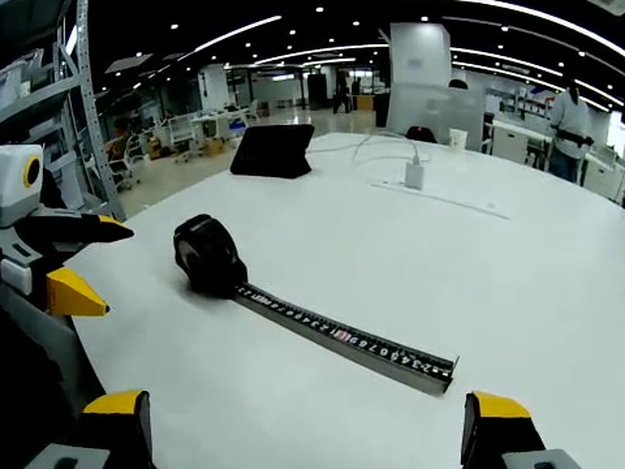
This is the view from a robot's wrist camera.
What is the distance between the camera and the spot at pixel (x=354, y=69), in cm? -> 497.6 cm
What is the distance between the camera and the spot at pixel (x=327, y=381), in cm? -> 20.2 cm
What is the distance between the camera and the spot at pixel (x=423, y=348), in cm? -> 22.0 cm
What is the distance between the camera and the spot at pixel (x=220, y=416), in cm? -> 17.4 cm
What is the distance between the camera and the spot at pixel (x=177, y=338), in cm? -> 24.8 cm
What is the distance between the camera and the spot at pixel (x=352, y=48), in cm? -> 482.0 cm
